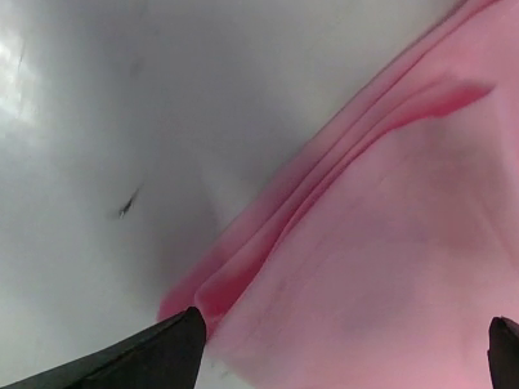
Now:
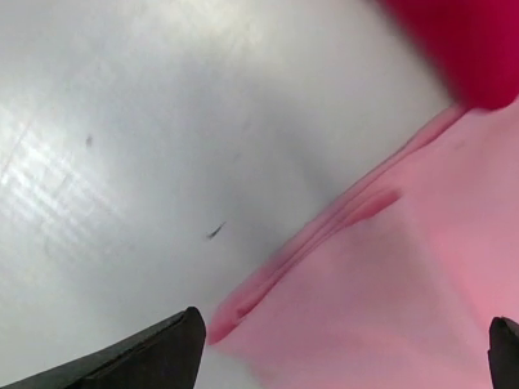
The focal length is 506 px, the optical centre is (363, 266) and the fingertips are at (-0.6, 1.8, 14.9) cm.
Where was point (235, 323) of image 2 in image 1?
[215, 307]
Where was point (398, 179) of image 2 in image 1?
[460, 58]
